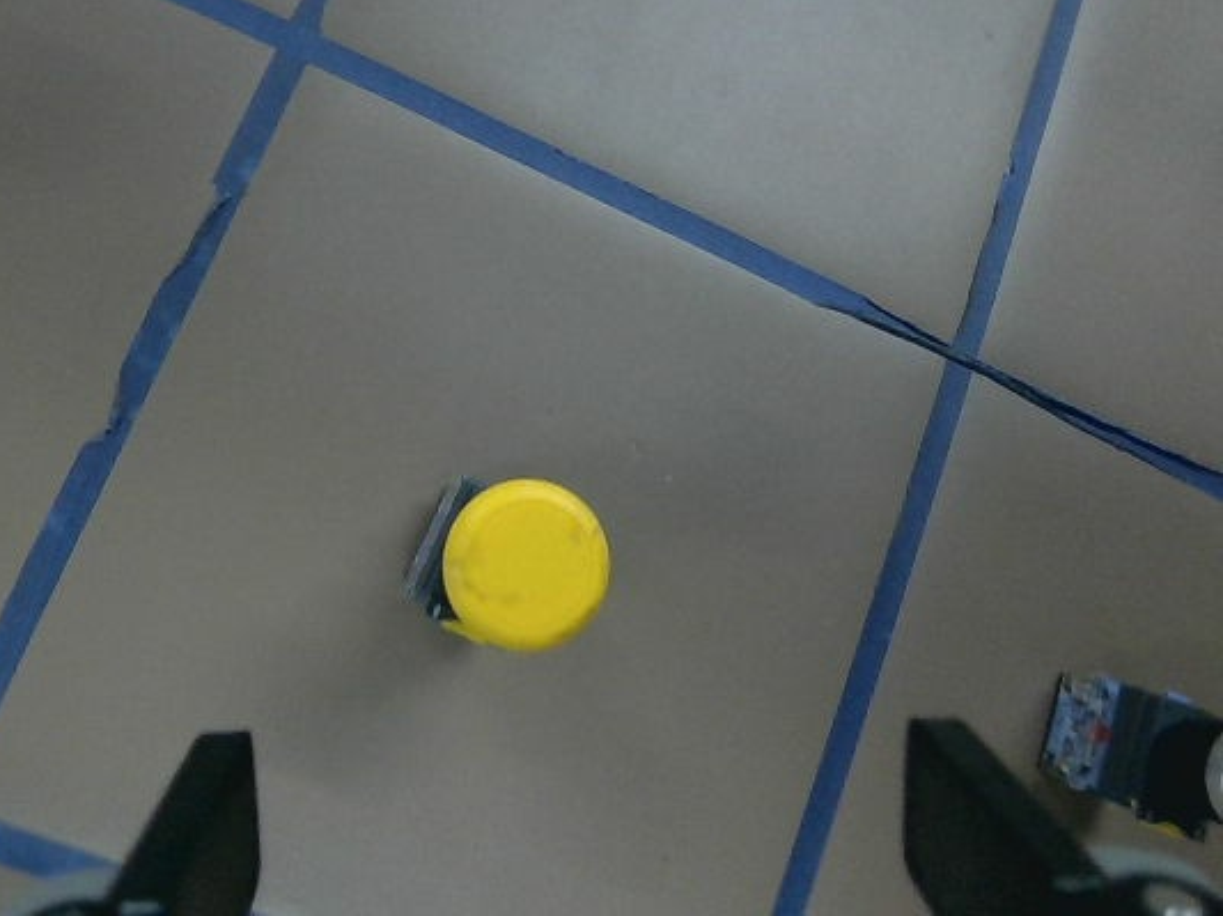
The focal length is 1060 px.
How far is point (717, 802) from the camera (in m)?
0.32
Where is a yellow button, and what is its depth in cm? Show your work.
Location: (526, 554)
Edge pixels: (526, 480), (526, 650)
Apparent size = 650 - 480 = 170 px
Actual size ≈ 3.8 cm
Depth = focal length × actual size / apparent size = 1060 × 3.8 / 170 = 23.7 cm
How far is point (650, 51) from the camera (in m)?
0.35
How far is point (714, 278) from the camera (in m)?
0.34
